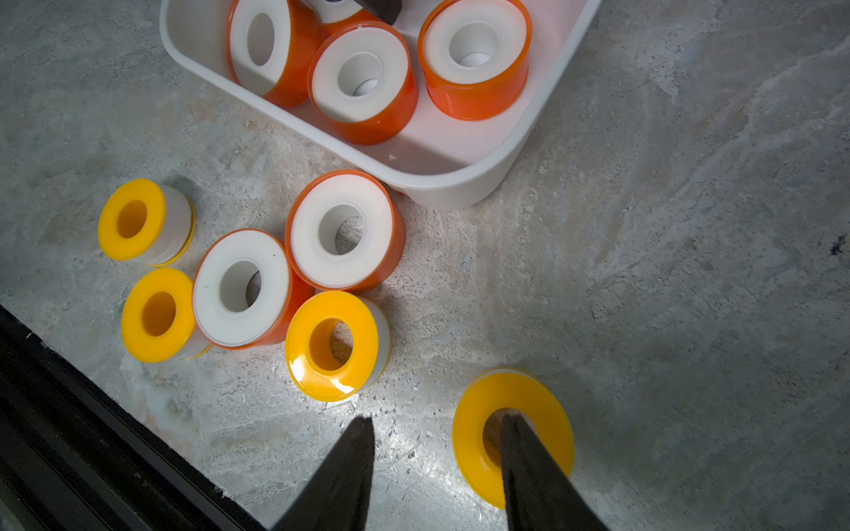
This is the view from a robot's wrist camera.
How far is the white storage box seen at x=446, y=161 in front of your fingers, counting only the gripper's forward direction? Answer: It's 0.14 m.
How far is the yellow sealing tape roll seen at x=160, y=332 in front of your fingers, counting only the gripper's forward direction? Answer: It's 0.10 m.
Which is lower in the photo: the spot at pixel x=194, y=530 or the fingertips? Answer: The spot at pixel x=194, y=530 is lower in the photo.
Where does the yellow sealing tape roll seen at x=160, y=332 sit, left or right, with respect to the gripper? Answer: Left, judging by the image.
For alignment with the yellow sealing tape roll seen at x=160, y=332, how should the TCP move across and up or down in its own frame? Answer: You'd move 0.18 m to the left and 0.04 m down.
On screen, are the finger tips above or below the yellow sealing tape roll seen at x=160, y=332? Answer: The finger tips appear below the yellow sealing tape roll seen at x=160, y=332 in the camera image.
